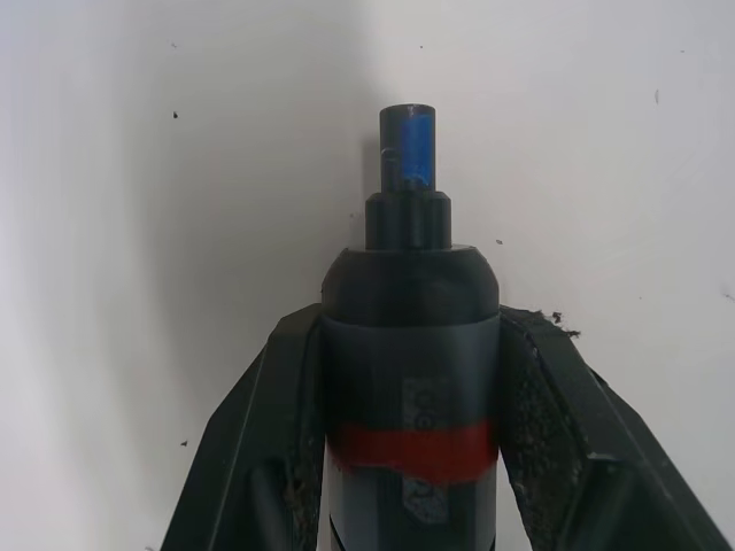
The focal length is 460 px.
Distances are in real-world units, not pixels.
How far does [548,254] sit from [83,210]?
0.348 ft

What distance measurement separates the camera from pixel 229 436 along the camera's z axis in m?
0.065

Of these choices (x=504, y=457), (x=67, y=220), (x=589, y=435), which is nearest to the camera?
(x=589, y=435)

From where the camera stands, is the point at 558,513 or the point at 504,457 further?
the point at 504,457

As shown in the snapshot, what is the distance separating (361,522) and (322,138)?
77 millimetres

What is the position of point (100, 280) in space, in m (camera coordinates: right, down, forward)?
(-0.063, 0.001, 0.106)

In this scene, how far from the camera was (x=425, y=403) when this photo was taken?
74 mm

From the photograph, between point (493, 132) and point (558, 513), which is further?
point (493, 132)

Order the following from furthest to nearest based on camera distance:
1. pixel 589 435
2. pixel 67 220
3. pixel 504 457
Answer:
pixel 67 220 → pixel 504 457 → pixel 589 435

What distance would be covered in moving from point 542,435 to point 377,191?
5.6cm

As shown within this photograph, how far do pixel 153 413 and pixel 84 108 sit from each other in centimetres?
7.3

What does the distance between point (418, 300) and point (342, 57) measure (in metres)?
0.057

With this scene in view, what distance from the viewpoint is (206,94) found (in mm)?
100

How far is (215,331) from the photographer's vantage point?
0.351 ft

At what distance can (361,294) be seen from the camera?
7.9 centimetres

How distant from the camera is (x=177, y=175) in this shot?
0.102 meters

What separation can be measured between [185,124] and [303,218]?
0.034 metres

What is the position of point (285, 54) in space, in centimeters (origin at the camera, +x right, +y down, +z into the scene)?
(-1.8, -4.8, 9.8)

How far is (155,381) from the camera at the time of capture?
11.0 centimetres

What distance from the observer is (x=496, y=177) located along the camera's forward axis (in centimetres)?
9.7

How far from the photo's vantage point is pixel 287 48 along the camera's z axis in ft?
0.321

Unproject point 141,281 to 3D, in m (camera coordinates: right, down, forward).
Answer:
(-0.053, 0.002, 0.106)
